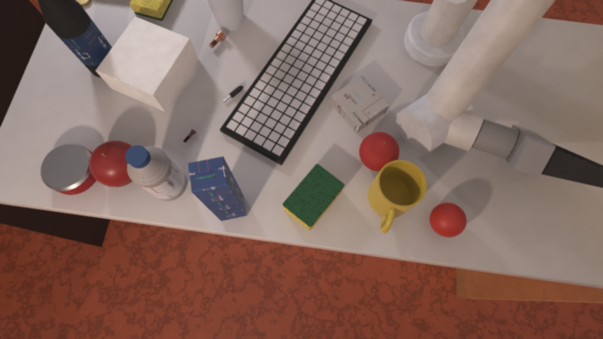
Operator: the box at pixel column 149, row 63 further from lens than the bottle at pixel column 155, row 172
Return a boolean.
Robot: true
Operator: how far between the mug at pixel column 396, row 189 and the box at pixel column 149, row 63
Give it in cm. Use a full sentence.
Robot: The estimated distance from the box at pixel column 149, row 63 to the mug at pixel column 396, row 189 is 48.6 cm.
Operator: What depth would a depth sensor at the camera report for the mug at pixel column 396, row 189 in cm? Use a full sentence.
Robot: Seen from the camera, the mug at pixel column 396, row 189 lies at a depth of 64.5 cm.
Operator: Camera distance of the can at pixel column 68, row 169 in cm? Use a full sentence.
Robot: By my estimate, the can at pixel column 68, row 169 is 61.4 cm from the camera.
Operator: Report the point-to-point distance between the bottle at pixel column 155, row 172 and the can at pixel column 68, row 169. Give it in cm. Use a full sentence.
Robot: The bottle at pixel column 155, row 172 and the can at pixel column 68, row 169 sit about 19.3 cm from each other.
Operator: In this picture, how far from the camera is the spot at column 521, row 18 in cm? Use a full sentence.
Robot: The camera's distance to the spot at column 521, row 18 comes out to 46.1 cm.
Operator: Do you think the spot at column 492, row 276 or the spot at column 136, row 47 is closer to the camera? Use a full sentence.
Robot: When the spot at column 492, row 276 and the spot at column 136, row 47 are compared by distance to the camera, the closer is the spot at column 136, row 47.
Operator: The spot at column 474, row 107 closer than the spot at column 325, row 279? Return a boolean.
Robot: true
